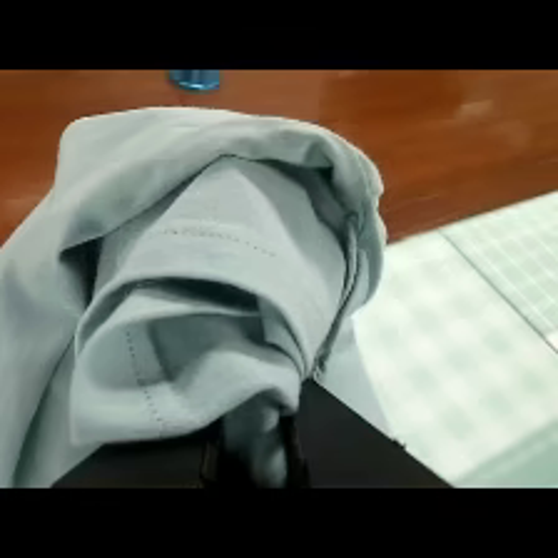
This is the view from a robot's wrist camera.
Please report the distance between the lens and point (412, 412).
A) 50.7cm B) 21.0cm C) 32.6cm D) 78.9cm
D) 78.9cm
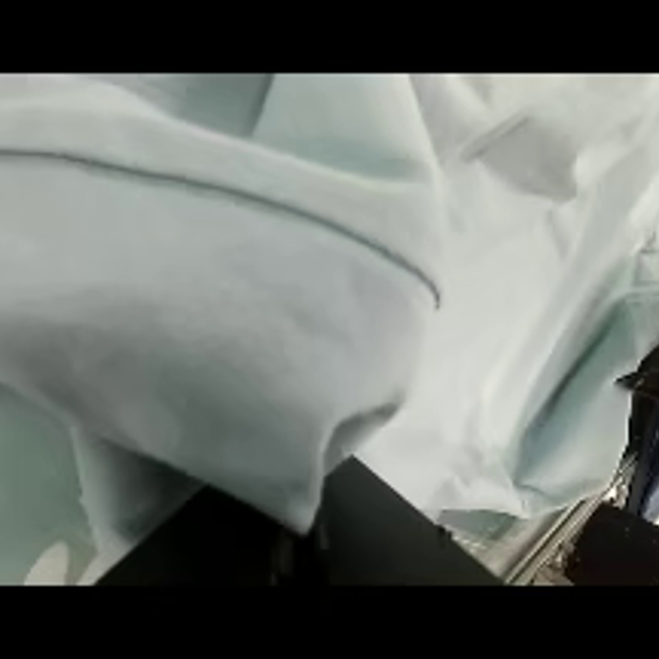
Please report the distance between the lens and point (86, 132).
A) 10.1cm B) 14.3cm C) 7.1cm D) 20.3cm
B) 14.3cm
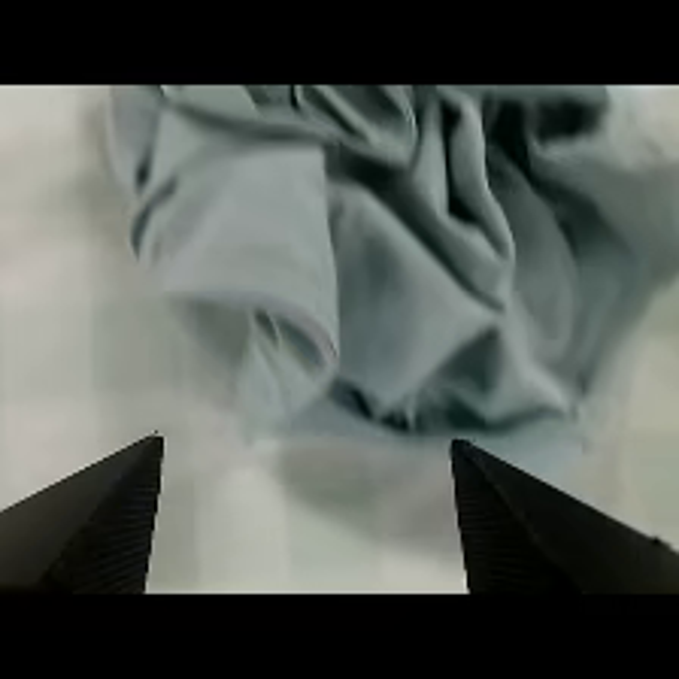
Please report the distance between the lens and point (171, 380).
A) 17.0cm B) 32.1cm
B) 32.1cm
